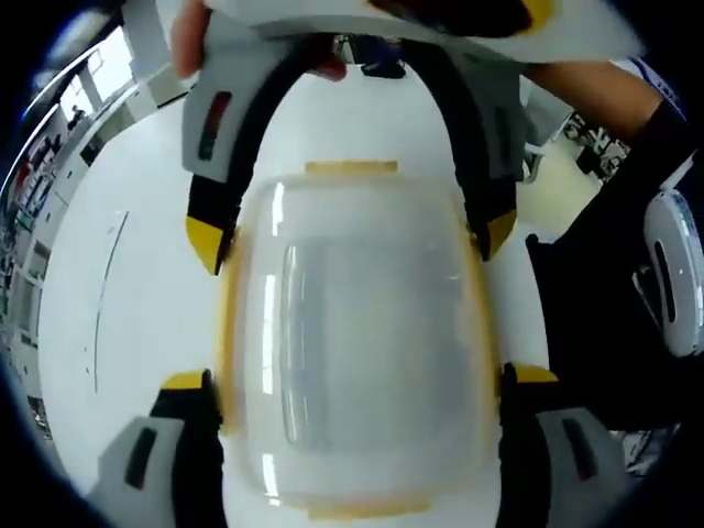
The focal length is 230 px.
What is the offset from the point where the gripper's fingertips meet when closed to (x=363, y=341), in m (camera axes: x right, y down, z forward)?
(0.007, 0.011, 0.049)

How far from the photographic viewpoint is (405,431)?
143 mm

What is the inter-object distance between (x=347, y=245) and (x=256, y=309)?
97mm

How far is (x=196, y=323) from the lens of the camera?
0.567 feet

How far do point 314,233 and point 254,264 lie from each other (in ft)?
0.204

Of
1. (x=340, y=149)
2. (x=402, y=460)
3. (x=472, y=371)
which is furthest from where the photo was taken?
(x=340, y=149)

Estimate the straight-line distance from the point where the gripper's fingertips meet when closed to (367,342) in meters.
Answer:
0.052

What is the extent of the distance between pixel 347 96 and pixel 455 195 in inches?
10.43

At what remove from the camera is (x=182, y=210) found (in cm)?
22.5

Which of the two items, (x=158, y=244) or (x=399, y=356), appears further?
(x=158, y=244)

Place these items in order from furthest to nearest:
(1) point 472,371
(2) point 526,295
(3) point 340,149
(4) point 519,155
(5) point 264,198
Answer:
1. (3) point 340,149
2. (5) point 264,198
3. (2) point 526,295
4. (1) point 472,371
5. (4) point 519,155

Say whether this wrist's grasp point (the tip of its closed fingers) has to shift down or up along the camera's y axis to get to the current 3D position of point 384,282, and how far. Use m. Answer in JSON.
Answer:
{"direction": "up", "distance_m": 0.035}

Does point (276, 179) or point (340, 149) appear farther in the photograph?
point (340, 149)

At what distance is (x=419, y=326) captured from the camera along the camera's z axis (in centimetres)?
17.9

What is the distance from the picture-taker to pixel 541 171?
1.281 meters

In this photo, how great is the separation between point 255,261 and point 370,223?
0.369 ft

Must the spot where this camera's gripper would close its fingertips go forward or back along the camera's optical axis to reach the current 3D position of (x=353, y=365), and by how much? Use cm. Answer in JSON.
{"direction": "forward", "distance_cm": 4.1}

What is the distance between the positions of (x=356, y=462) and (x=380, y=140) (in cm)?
34.5

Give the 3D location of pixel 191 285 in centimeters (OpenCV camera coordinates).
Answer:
(-16.4, 2.2, 18.8)

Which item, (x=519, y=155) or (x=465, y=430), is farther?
(x=465, y=430)

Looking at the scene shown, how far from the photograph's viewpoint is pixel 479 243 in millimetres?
126

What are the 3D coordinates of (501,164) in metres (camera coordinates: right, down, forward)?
(0.062, -0.043, 0.080)

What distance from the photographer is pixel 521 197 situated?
1.153 m

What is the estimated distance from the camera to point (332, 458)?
0.437 feet

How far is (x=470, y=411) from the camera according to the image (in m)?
0.148

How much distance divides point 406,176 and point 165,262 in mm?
293

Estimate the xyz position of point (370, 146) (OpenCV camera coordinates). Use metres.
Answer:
(0.016, -0.145, 0.263)
